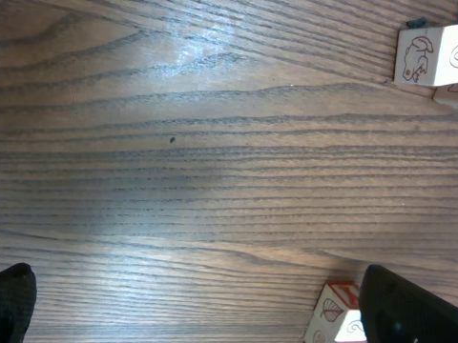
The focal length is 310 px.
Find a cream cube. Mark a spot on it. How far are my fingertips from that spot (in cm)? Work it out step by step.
Where the fingertips would meet: pixel (189, 281), depth ~ 9.5 cm
Cream cube: pixel (441, 57), depth ~ 16.2 cm
Ahead = object depth - fingertip depth = 16.2 - 9.5 = 6.7 cm
Right of the fingertips ~ 13.2 cm
Down from the fingertips ~ -9.4 cm
Straight-line distance = sqrt(ahead**2 + right**2 + down**2) = sqrt(6.7**2 + 13.2**2 + (-9.4)**2) = 17.5 cm
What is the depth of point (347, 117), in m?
0.197
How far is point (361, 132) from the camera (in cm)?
20.3
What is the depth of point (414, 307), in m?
0.068
